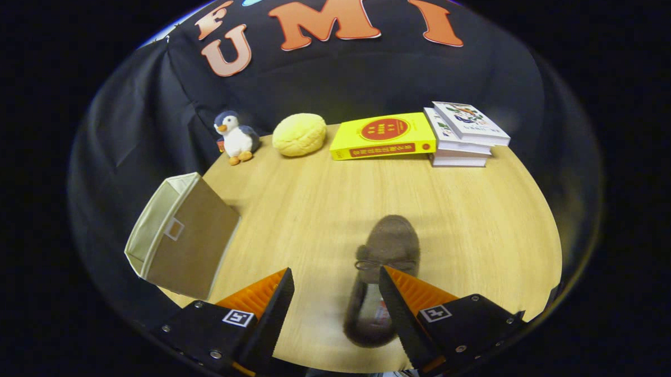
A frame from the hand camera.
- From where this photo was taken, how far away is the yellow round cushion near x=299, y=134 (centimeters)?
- About 48.9 cm
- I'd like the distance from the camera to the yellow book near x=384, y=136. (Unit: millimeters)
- About 437 mm
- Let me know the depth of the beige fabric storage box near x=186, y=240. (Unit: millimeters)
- About 252 mm
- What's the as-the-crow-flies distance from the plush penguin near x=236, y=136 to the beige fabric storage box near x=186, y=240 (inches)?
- About 18.8 in
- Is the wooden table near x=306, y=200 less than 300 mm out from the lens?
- No
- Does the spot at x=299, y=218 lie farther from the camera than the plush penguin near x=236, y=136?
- No
